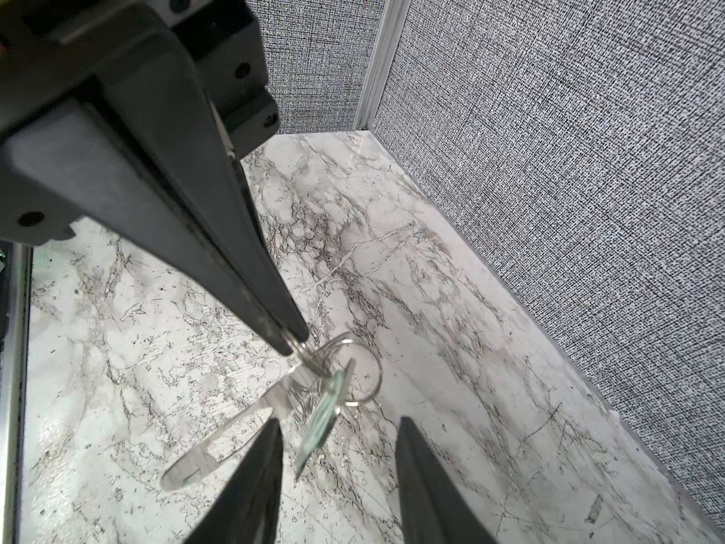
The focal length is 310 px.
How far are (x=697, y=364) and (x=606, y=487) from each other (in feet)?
0.670

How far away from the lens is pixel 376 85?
80.9 centimetres

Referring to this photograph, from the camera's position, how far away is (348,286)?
50.4cm

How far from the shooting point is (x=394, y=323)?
489mm

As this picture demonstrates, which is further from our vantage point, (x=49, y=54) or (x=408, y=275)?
(x=408, y=275)

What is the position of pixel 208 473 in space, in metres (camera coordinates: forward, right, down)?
(0.305, -0.157, 0.191)

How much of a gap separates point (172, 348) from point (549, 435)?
524 mm

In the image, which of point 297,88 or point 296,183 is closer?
point 296,183

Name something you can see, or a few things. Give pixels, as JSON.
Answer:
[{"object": "wire ring", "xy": [378, 377]}]

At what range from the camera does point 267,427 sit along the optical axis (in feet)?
0.285

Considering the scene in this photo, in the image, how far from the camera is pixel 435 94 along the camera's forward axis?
69.1 centimetres

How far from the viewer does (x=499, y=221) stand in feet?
2.108

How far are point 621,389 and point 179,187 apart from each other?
683 mm

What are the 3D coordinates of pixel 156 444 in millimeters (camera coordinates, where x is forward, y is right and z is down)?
(309, -216, 168)

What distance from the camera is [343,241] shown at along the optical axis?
1.844ft

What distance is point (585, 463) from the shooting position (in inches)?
17.73

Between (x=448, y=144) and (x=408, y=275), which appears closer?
(x=408, y=275)

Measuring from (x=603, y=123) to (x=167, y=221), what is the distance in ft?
1.987
